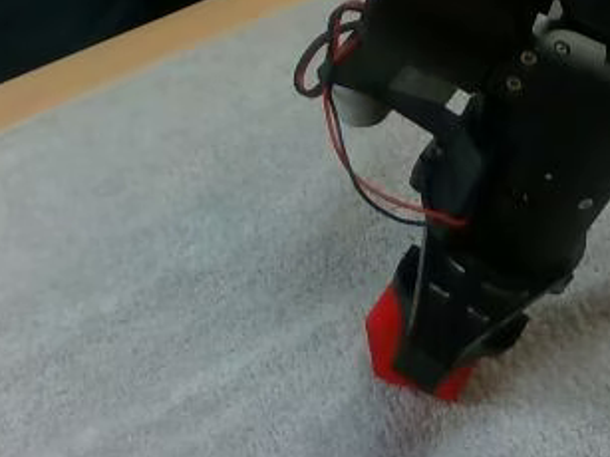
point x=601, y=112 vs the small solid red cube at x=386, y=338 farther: small solid red cube at x=386, y=338
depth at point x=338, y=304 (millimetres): 558
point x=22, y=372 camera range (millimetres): 566
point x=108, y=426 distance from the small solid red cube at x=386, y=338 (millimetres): 131
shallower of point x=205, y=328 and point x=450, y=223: point x=450, y=223
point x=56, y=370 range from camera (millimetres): 563
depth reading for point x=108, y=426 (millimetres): 537
